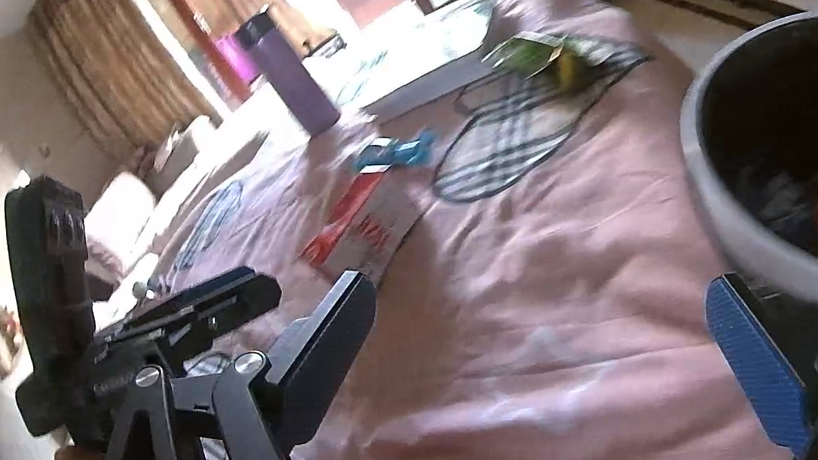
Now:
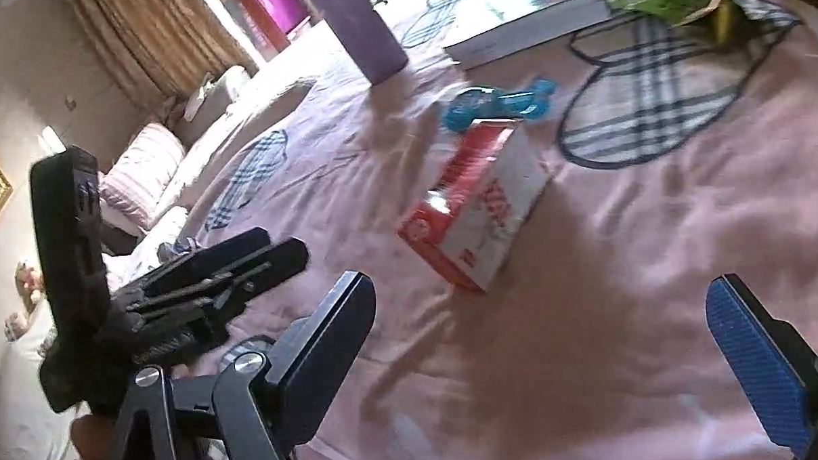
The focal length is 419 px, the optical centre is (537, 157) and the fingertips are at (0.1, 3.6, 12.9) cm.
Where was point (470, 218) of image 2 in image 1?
[351, 245]
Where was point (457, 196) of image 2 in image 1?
[339, 228]
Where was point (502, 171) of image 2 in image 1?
[377, 207]
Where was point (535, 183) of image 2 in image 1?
[409, 217]
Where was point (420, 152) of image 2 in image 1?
[336, 196]
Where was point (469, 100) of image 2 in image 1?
[372, 152]
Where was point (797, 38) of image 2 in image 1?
[635, 76]
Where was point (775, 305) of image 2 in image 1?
[568, 308]
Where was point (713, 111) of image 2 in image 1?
[549, 149]
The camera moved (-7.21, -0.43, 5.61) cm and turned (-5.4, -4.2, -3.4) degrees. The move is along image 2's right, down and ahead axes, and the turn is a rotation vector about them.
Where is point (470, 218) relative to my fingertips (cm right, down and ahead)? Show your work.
In image 1: (351, 245)
Lens distortion: too large to triangulate
Depth by eye ~ 20.4 cm
Right of the camera = (x - centre x) * depth / focal length = (470 - 537) * 20.4 / 419 = -3.3 cm
Down from the camera = (y - centre y) * depth / focal length = (218 - 157) * 20.4 / 419 = 3.0 cm
Offset = (right, down, depth) - fingertips = (-3.3, 3.0, 20.4) - (0.1, 3.6, 12.9) = (-3.4, -0.6, 7.5) cm
Between the fingers? no
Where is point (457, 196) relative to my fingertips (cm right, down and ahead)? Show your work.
In image 1: (339, 228)
Lens distortion: too large to triangulate
Depth by eye ~ 20.3 cm
Right of the camera = (x - centre x) * depth / focal length = (457 - 537) * 20.3 / 419 = -3.9 cm
Down from the camera = (y - centre y) * depth / focal length = (196 - 157) * 20.3 / 419 = 1.9 cm
Offset = (right, down, depth) - fingertips = (-3.9, 1.9, 20.3) - (0.1, 3.6, 12.9) = (-4.0, -1.7, 7.4) cm
Between the fingers? no
